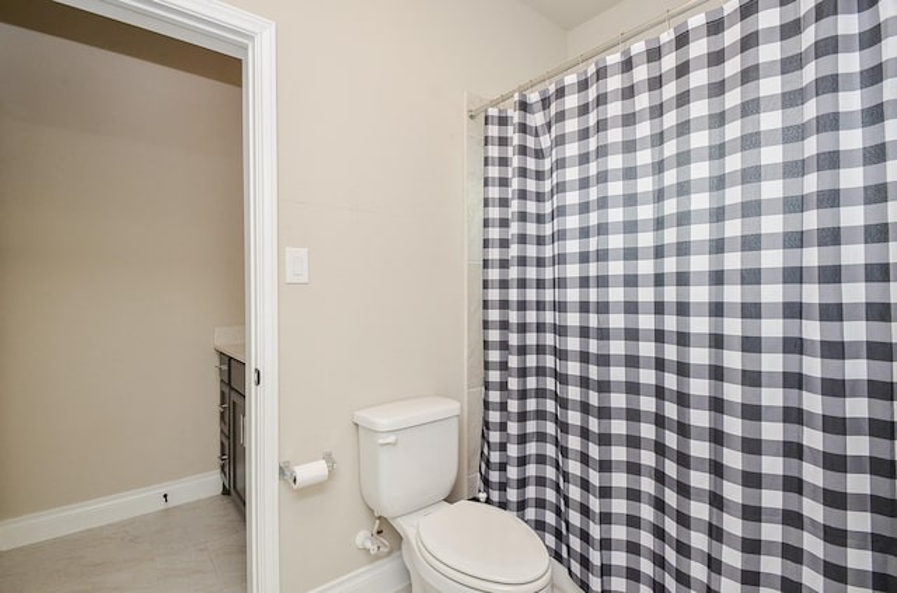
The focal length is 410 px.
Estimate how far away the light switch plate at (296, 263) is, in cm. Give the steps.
Edge pixels: (297, 247), (296, 284)
Physical size ~ 12.3 cm
Size in the image = sqrt((297 - 296)**2 + (284 - 247)**2) = 37 px
Depth = focal length * physical size / size in the image = 410 * 12.3 / 37 = 136.3 cm
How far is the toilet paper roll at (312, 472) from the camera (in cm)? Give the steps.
Edge pixels: (290, 482), (329, 471)
Physical size ~ 13.3 cm
Size in the image = sqrt((329 - 290)**2 + (482 - 471)**2) = 41 px
Depth = focal length * physical size / size in the image = 410 * 13.3 / 41 = 133.0 cm
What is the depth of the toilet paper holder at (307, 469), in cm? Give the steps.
Edge pixels: (280, 477), (335, 465)
Physical size ~ 18.6 cm
Size in the image = sqrt((335 - 280)**2 + (477 - 465)**2) = 56 px
Depth = focal length * physical size / size in the image = 410 * 18.6 / 56 = 136.2 cm
